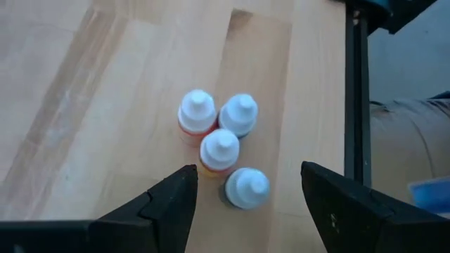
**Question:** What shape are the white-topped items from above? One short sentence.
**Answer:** They look round from above.

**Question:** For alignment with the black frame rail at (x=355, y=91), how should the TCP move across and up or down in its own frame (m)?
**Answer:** Needs 0.082 m right and 0.025 m up to point at the black frame rail at (x=355, y=91).

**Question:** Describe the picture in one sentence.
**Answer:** A black gripper is over a light wooden surface where four small white-topped items stand close together, with a black rail along the right side.

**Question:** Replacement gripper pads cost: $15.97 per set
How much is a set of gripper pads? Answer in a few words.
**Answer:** $15.97 per set

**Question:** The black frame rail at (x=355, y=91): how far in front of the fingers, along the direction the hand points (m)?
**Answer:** Something like 0.067 m.

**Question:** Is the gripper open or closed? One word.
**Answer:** Open

